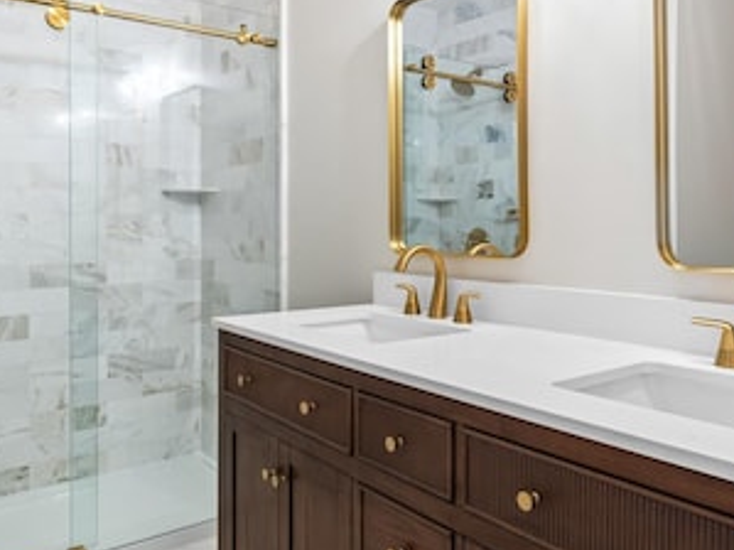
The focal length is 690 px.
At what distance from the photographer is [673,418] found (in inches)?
36.0

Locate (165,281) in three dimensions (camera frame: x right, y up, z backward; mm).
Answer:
(-833, -18, -2876)

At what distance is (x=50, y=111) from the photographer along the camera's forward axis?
9.22 feet

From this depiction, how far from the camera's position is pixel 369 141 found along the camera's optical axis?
7.41 ft

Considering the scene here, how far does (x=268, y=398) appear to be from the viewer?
165 cm

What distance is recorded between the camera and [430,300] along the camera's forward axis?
6.43ft

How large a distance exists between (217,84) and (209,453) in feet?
4.82

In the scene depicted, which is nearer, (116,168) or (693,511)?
(693,511)

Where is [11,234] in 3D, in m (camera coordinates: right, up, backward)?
(-1.40, 0.17, -2.74)

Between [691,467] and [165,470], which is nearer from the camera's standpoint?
[691,467]

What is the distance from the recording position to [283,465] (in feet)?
5.22

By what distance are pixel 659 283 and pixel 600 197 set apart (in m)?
0.24

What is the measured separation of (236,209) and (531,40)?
151 centimetres

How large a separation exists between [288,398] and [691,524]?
938 mm

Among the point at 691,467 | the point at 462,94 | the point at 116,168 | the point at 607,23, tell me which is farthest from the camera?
the point at 116,168

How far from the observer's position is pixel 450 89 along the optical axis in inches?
76.3

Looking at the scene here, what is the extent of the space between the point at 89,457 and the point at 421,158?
1532mm

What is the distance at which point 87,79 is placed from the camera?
2.29m

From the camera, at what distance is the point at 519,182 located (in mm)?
1720

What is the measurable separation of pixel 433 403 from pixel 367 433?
0.21 metres

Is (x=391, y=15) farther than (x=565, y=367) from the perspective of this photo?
Yes

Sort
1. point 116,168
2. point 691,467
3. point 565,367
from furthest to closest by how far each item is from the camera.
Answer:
point 116,168 → point 565,367 → point 691,467

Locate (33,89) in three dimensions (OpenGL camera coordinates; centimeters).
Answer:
(-134, 75, -276)
